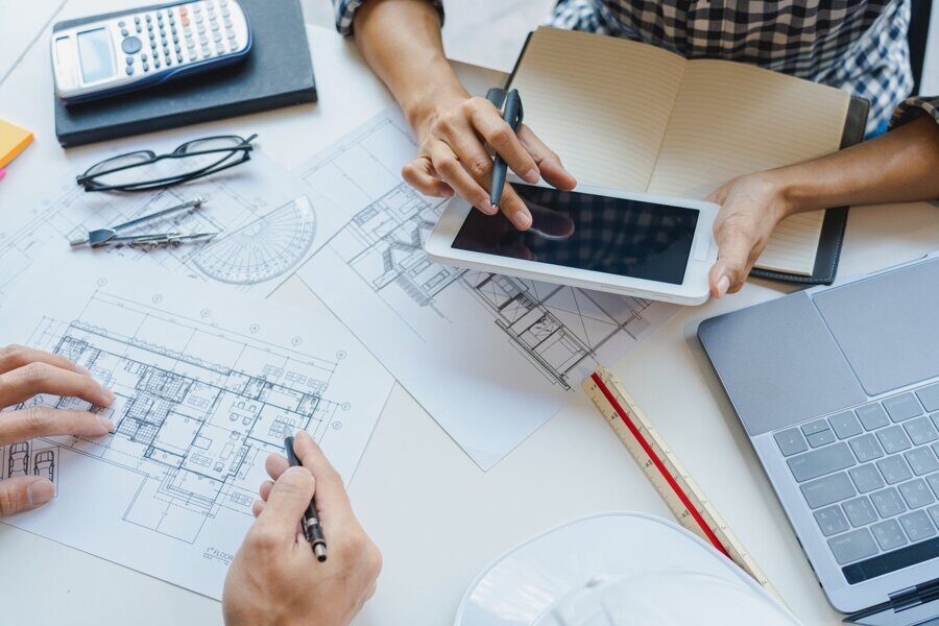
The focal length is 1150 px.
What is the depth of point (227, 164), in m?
0.913
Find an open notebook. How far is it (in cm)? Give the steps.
Location: (679, 124)
Endpoints: (516, 71), (842, 221)
Size in the image = sqrt((842 - 516)^2 + (221 - 71)^2) = 359 px
Actual size ≈ 27.8 cm
Distance = focal length * actual size / size in the image = 1150 * 27.8 / 359 = 89.1 cm
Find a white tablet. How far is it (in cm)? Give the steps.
Location: (590, 241)
Endpoints: (433, 233), (715, 249)
Size in the image = sqrt((715 - 433)^2 + (249 - 233)^2) = 282 px
Actual size ≈ 20.0 cm
Distance = focal length * actual size / size in the image = 1150 * 20.0 / 282 = 81.6 cm
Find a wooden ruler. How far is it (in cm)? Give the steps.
Location: (667, 472)
Endpoints: (592, 374), (784, 605)
Size in the image = sqrt((784 - 592)^2 + (605 - 374)^2) = 300 px
Actual size ≈ 20.3 cm
Distance = focal length * actual size / size in the image = 1150 * 20.3 / 300 = 77.8 cm
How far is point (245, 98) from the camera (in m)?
0.925
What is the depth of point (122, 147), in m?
0.928
